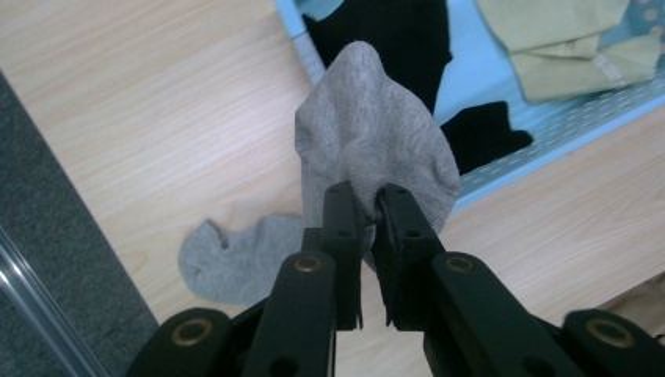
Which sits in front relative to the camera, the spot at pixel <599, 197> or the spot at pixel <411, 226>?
The spot at pixel <411, 226>
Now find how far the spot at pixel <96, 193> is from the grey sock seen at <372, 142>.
27.7 cm
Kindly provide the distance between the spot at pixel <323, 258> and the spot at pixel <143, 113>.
27.6 cm
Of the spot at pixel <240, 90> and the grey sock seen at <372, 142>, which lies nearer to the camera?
The grey sock seen at <372, 142>
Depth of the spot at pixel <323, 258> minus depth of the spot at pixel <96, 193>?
-21.8 cm
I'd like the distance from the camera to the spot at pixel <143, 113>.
28.6 cm
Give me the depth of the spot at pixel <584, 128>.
23.9 cm
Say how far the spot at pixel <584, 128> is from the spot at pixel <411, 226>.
22.9 cm
